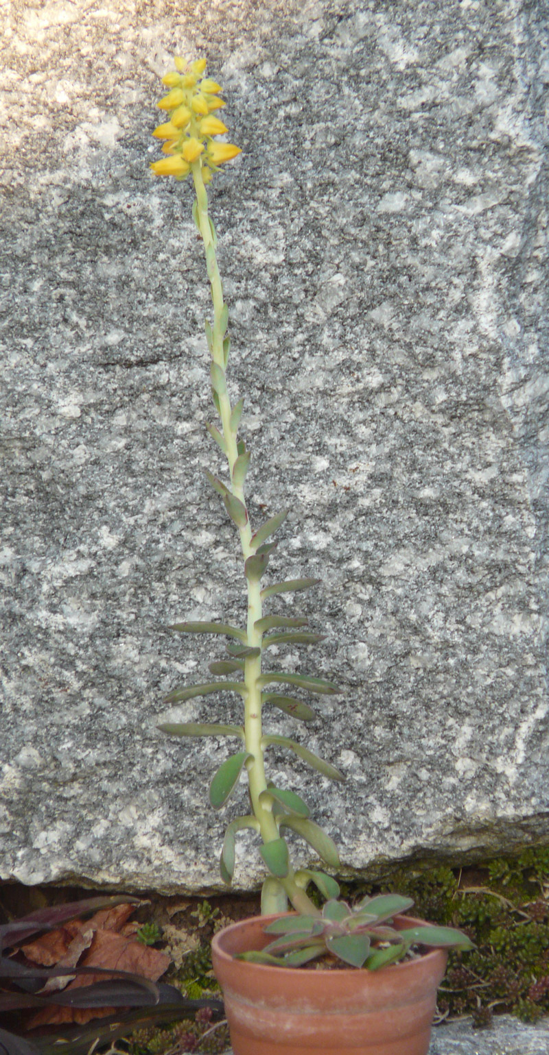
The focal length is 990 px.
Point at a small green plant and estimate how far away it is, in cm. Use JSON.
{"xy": [259, 544], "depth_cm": 38.3}
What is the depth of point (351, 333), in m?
0.447
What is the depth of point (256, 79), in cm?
45.4
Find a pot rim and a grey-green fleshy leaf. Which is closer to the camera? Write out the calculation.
Pot rim: at (300, 970), depth ≈ 31.5 cm
Grey-green fleshy leaf: at (200, 729), depth ≈ 37.9 cm
Compare the depths: 31.5 < 37.9
Closer: pot rim
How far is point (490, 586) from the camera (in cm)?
43.6
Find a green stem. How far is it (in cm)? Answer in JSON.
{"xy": [254, 587], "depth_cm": 37.9}
